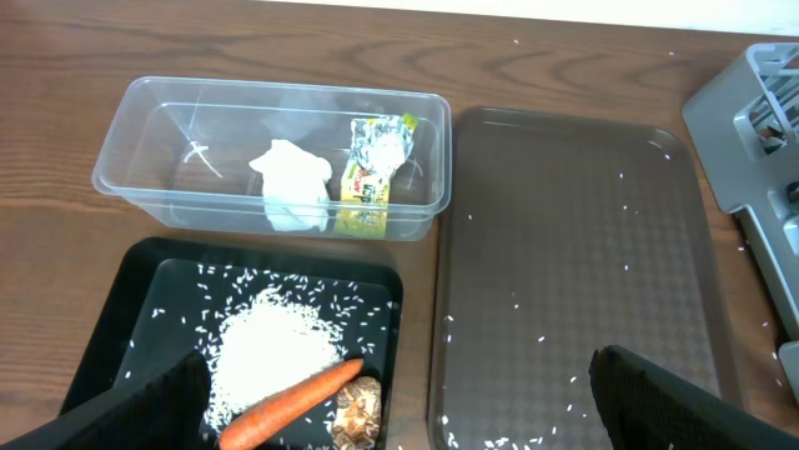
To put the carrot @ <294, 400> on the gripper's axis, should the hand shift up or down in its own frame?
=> down
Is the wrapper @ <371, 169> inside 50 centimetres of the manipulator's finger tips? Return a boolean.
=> true
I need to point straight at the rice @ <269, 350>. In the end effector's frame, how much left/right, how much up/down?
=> 12.8 centimetres left / 20.7 centimetres down
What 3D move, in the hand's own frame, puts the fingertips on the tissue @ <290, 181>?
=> 12.4 centimetres left / 8.2 centimetres down / 35.1 centimetres forward
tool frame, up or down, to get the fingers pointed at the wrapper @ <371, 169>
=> down
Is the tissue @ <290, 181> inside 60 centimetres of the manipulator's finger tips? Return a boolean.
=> true
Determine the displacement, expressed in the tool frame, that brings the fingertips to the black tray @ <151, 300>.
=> 25.1 centimetres left / 17.3 centimetres down / 25.7 centimetres forward
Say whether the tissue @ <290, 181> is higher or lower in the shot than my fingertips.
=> higher
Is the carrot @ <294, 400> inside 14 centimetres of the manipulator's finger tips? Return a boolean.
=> false
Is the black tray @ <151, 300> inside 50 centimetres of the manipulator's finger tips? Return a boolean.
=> true
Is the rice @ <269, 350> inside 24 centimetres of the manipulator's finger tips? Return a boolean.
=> false
